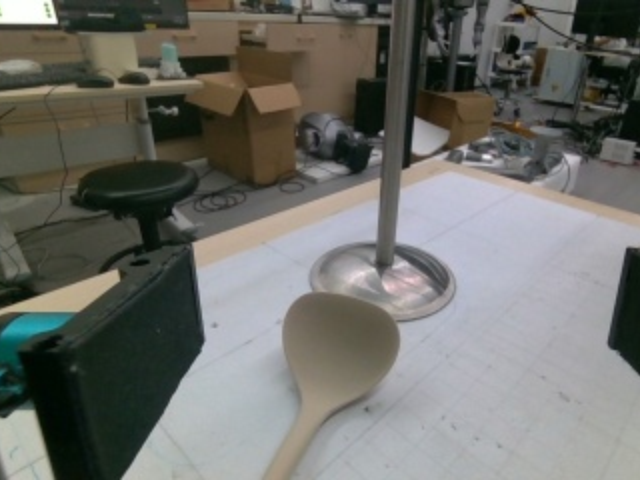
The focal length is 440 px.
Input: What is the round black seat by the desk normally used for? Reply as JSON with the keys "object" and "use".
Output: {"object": "stool", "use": "sitting on"}
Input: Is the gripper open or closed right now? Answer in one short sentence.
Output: The gripper is open, with its two black fingers wide apart.
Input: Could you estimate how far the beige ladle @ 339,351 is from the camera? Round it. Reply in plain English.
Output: The beige ladle @ 339,351 sits 31 centimeters from the camera.
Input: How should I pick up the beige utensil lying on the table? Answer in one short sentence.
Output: Grip it by its narrow handle rather than its wide head.
